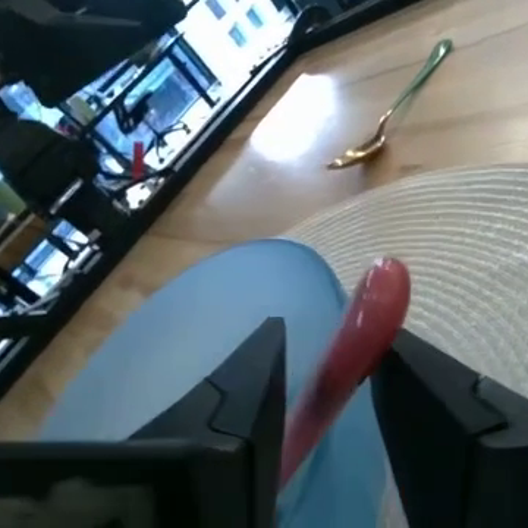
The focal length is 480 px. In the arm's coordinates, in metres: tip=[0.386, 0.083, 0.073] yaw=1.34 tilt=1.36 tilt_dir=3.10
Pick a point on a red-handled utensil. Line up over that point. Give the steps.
Red-handled utensil: at (376, 313)
Where the gripper would land: (498, 486)
Offset right in the picture ≈ 0.018 m (measured in the arm's xy plane; from this camera angle, the point appears left of the landing spot)
Offset up in the picture ≈ -0.013 m (measured in the arm's xy plane; from this camera angle, the point appears above the landing spot)
Picture right, in the arm's axes = (cos(yaw), sin(yaw)) = (cos(1.34), sin(1.34)) = (0.229, 0.973)
Picture up, in the arm's axes = (-sin(yaw), cos(yaw)) = (-0.973, 0.229)
Move = offset right · picture right + offset up · picture up = 0.018 · (0.229, 0.973) + (-0.013) · (-0.973, 0.229) = (0.017, 0.015) m
Target = tip + move = (0.386, 0.083) + (0.017, 0.015) = (0.403, 0.098) m
Length of the move = √(0.017² + 0.015²) = 0.023 m
Lined up to begin with (within 0.02 m)? 0.023 ≥ 0.02, so no
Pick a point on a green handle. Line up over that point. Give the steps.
Green handle: at (445, 46)
Where the gripper would land: (498, 486)
Offset right in the picture ≈ 0.080 m (measured in the arm's xy plane; from this camera angle, the point appears left of the landing spot)
Offset up in the picture ≈ 0.341 m
Picture right, in the arm's axes = (cos(yaw), sin(yaw)) = (cos(1.34), sin(1.34)) = (0.229, 0.973)
Picture up, in the arm's axes = (-sin(yaw), cos(yaw)) = (-0.973, 0.229)
Move = offset right · picture right + offset up · picture up = 0.080 · (0.229, 0.973) + 0.341 · (-0.973, 0.229) = (-0.313, 0.156) m
Target = tip + move = (0.386, 0.083) + (-0.313, 0.156) = (0.073, 0.239) m
Length of the move = √((-0.313)² + 0.156²) = 0.350 m
Lined up to begin with (within 0.02 m)? 0.350 ≥ 0.02, so no
